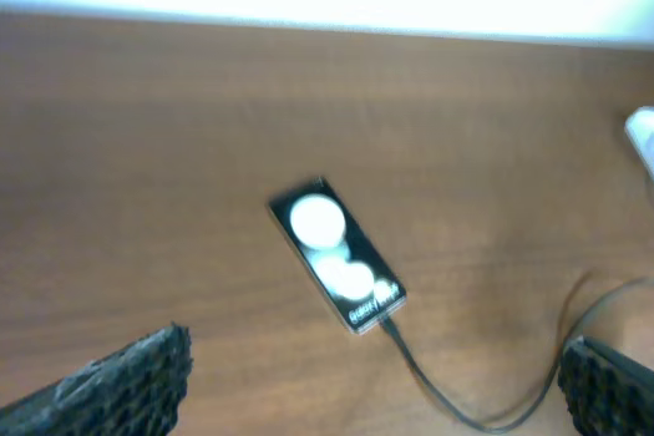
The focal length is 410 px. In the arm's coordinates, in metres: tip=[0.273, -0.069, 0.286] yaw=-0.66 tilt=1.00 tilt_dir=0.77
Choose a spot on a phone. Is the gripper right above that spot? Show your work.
Phone: at (356, 280)
Spot straight below the gripper: (307, 420)
Error right in the image ≈ 0.037 m
Error up in the image ≈ 0.127 m
Image right, in the arm's axes = (cos(yaw), sin(yaw)) = (cos(-0.66), sin(-0.66)) = (0.790, -0.613)
Image up, in the arm's axes = (-sin(yaw), cos(yaw)) = (0.613, 0.790)
Move = error right · image right + error up · image up = 0.037 · (0.790, -0.613) + 0.127 · (0.613, 0.790) = (0.107, 0.078) m
Target = tip + move = (0.273, -0.069) + (0.107, 0.078) = (0.380, 0.009) m
Distance to move = √(0.107² + 0.078²) = 0.132 m
Lined up (within 0.02 m)? 0.132 ≥ 0.02, so no
